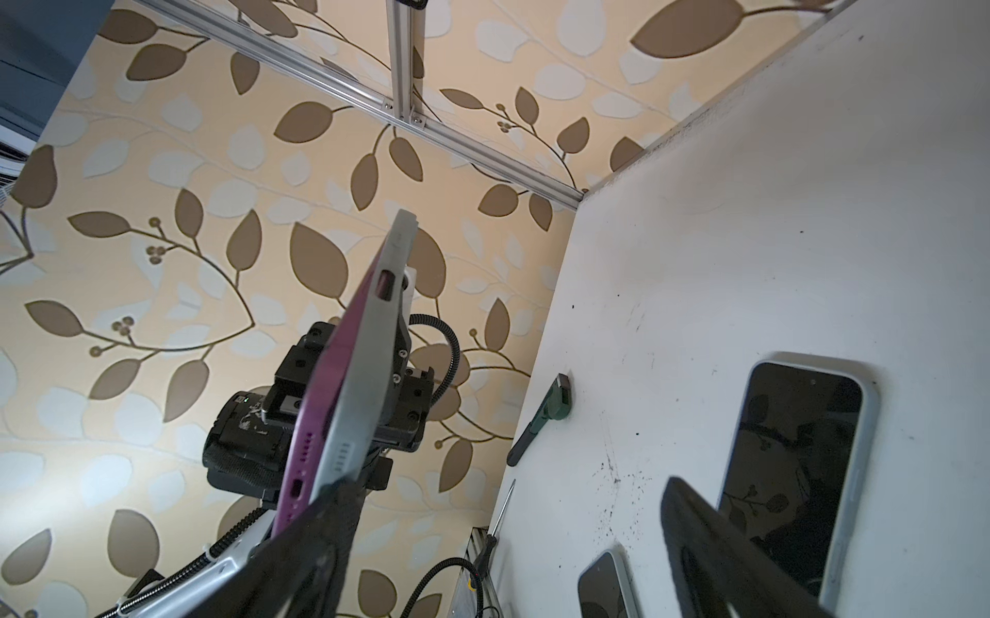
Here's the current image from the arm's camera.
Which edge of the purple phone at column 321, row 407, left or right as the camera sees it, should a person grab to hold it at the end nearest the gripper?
right
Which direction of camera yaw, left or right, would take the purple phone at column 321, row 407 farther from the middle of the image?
right
